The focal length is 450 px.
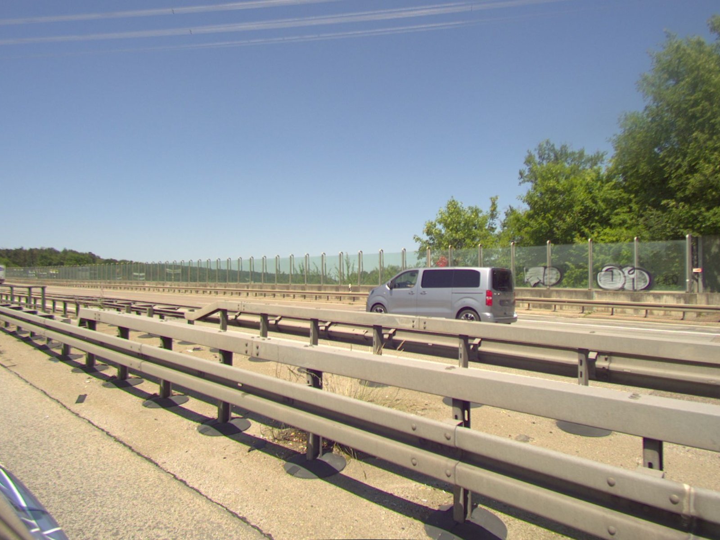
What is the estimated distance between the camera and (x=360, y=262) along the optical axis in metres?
32.8

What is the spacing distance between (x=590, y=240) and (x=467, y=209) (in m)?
14.7

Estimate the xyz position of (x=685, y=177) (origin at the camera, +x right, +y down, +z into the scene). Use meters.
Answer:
(15.14, -4.21, 20.51)

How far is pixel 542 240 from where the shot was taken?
2649 cm

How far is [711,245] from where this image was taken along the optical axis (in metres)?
20.2

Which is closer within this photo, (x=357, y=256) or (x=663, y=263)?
(x=663, y=263)

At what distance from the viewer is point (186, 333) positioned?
11.7 meters

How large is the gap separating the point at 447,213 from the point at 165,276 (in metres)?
37.7

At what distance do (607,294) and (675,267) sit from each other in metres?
12.8

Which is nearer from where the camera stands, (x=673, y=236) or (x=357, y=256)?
(x=673, y=236)

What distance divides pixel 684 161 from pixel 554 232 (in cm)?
696

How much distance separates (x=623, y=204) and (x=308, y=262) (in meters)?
22.7

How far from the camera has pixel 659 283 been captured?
65.8 ft

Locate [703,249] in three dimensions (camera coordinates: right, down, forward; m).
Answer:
(15.75, -0.94, 20.21)

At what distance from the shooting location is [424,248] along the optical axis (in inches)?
1344

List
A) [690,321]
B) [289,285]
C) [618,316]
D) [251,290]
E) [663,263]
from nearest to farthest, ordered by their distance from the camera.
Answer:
[618,316], [690,321], [663,263], [289,285], [251,290]

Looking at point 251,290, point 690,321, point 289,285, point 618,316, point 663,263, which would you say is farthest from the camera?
point 251,290

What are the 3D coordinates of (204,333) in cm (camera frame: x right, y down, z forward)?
(-410, 162, 1197)

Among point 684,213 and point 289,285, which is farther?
point 289,285

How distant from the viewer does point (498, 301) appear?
464 inches

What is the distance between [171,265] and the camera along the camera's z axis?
5319cm

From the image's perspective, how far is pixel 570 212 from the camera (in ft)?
84.1

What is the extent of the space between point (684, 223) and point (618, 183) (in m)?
4.61
